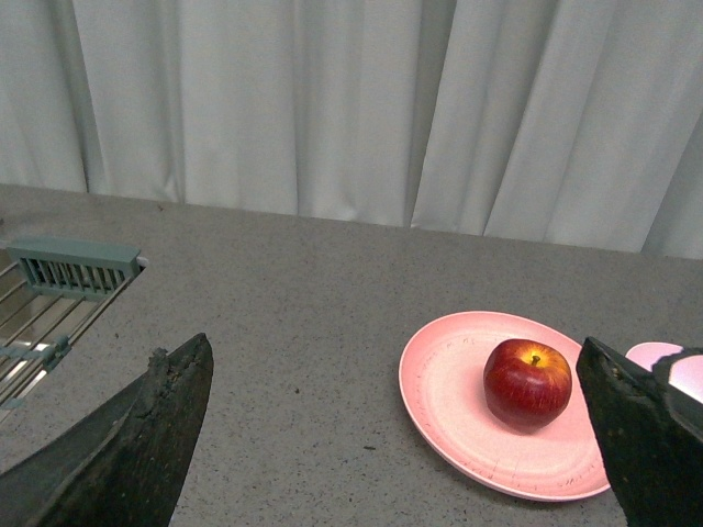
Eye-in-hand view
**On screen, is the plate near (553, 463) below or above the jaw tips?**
In the picture, the plate near (553, 463) is below the jaw tips.

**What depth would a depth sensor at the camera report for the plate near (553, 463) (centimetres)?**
I'd say 39.1 cm.

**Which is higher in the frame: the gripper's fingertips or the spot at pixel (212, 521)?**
In the frame, the gripper's fingertips appear higher than the spot at pixel (212, 521).

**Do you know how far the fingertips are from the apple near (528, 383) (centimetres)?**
Looks like 32.6 cm.

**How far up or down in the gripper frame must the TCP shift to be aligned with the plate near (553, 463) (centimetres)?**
Estimate: 28.0 cm down.

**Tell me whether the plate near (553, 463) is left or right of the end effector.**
Going by the photo, right.

